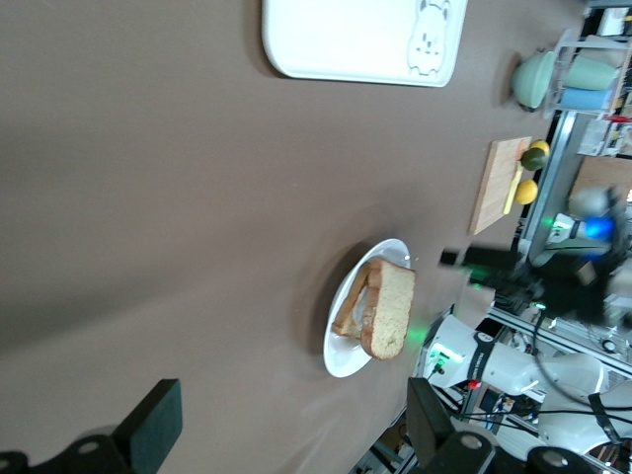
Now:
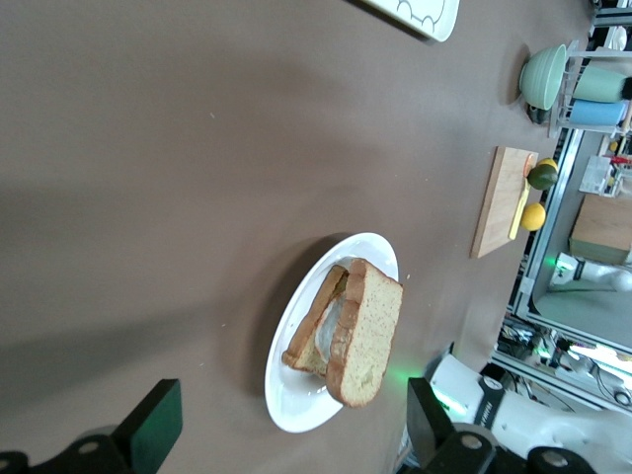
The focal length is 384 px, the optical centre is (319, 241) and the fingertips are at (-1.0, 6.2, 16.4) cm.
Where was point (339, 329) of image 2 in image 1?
[366, 307]
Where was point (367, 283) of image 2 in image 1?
[383, 274]
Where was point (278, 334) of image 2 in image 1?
[330, 312]
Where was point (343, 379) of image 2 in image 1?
[372, 341]
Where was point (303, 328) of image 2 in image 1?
[344, 307]
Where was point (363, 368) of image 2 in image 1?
[387, 333]
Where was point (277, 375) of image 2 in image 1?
[330, 340]
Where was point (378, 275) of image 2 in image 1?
[392, 266]
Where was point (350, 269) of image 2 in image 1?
[371, 265]
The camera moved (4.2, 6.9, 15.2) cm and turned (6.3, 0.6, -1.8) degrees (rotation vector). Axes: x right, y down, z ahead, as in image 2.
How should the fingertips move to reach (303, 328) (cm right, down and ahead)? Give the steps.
In image 1: (344, 307)
Lens distortion: small
With the camera's turn undone = (344, 307) rotated by (-6.3, -0.6, 1.8) degrees = (338, 352)
Parallax in x = 338 − 303 = 35 px
Pixels from centre = 338 − 319 = 19 px
Depth = (focal length × move right − pixels from centre × move ahead) ÷ parallax = (384 × 4.2 − 19 × 15.2) ÷ 35 = (1612.8 − 288.8) ÷ 35 = 1324 ÷ 35 = 37.8 cm
Right of the camera = (x − centre x) × depth ÷ focal length = (303 − 319) × 37.8 ÷ 384 = -1.6 cm
Down from the camera = (y − centre y) × depth ÷ focal length = (328 − 241) × 37.8 ÷ 384 = 8.6 cm
Offset = (right, down, depth) − fingertips = (-1.6, 8.6, 37.8) − (-1.0, 6.2, 16.4) = (-0.6, 2.4, 21.4) cm
Between the fingers? no
